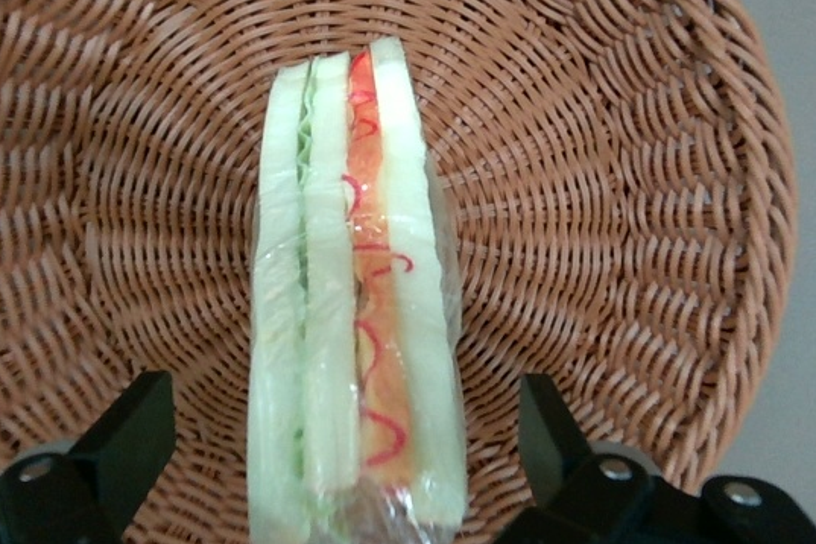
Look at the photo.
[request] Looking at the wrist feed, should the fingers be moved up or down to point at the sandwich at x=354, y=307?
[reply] up
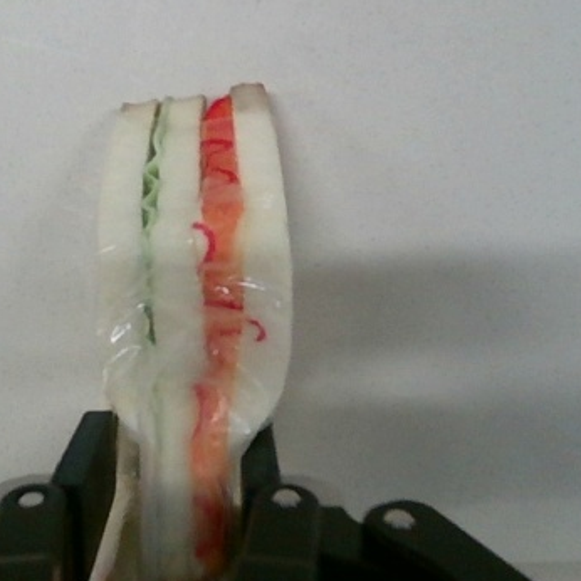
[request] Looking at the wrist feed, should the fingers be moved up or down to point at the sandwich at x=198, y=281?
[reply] up
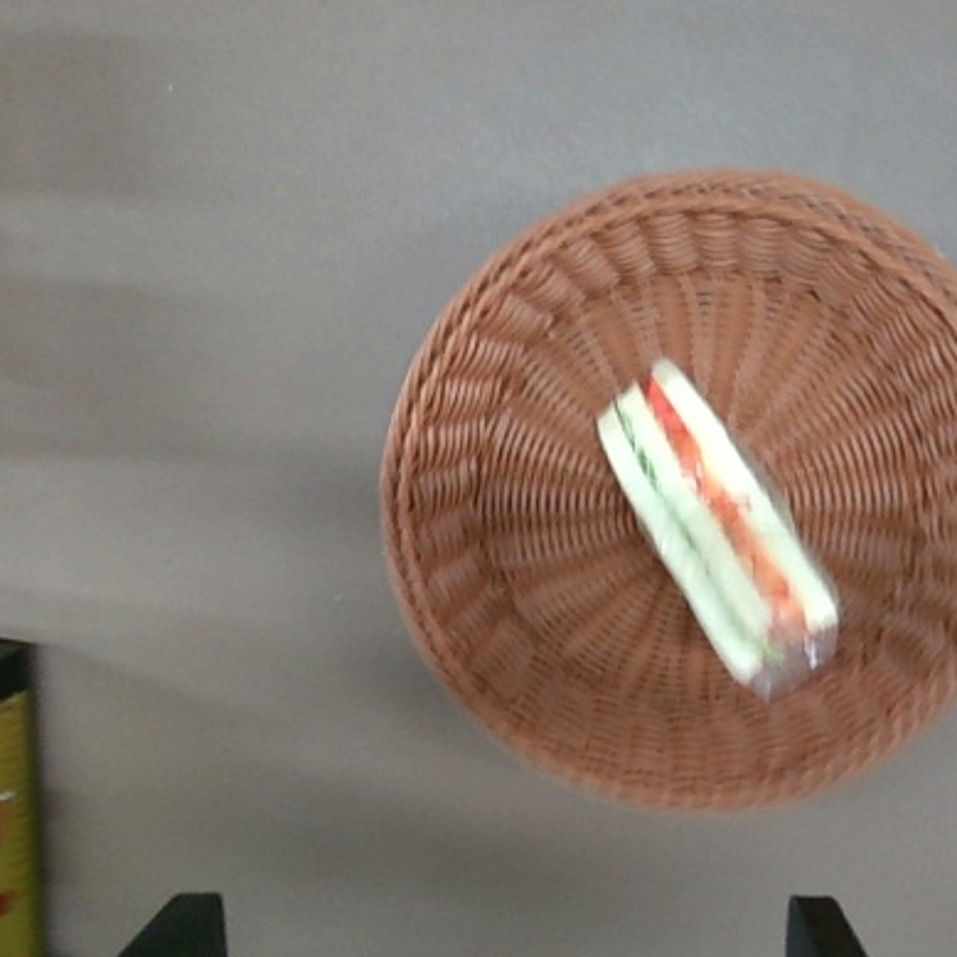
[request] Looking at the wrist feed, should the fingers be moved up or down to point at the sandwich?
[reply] up
